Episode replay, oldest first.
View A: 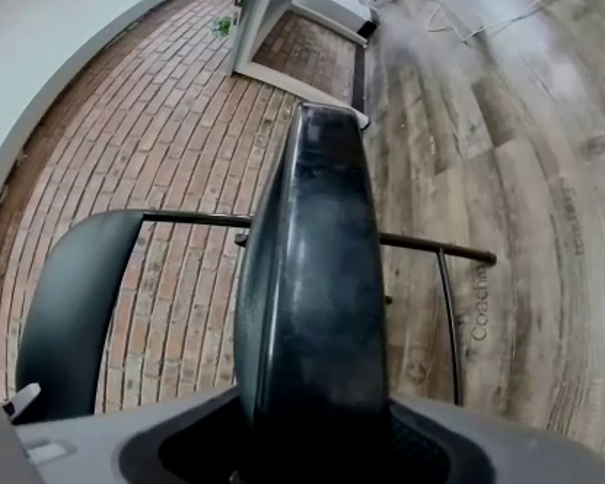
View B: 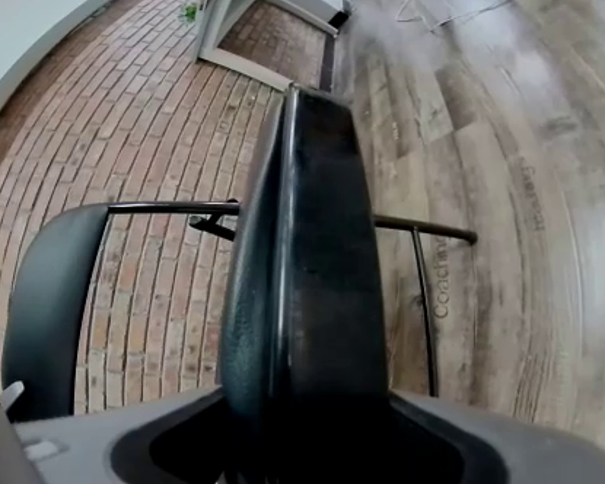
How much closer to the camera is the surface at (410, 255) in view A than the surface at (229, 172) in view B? 17.9 cm
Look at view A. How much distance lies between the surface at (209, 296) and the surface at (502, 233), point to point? Approximately 82.7 cm
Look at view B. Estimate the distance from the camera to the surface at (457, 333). Approximately 37.9 cm
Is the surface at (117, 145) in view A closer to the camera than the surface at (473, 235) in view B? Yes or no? No
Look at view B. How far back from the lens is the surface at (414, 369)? Approximately 42.7 cm
